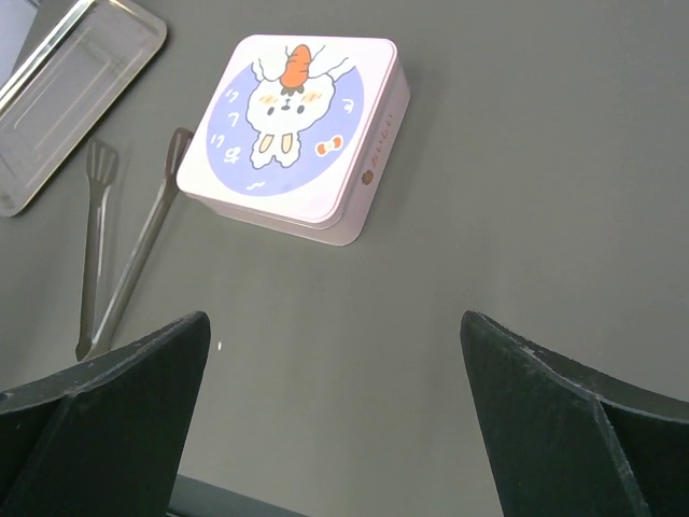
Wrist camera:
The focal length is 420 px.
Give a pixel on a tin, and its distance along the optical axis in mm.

(291, 129), 366 millimetres

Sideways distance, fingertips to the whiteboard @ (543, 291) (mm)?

I don't see any whiteboard in this image.

